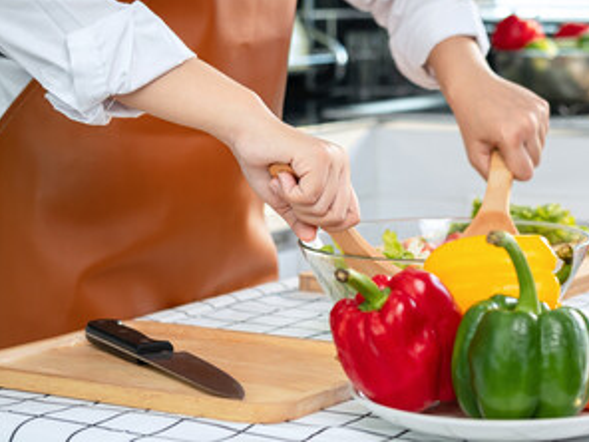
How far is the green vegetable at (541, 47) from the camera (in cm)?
316.0
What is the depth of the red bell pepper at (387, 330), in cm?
101.4
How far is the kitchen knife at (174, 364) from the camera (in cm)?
121.8
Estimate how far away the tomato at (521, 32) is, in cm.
317.4
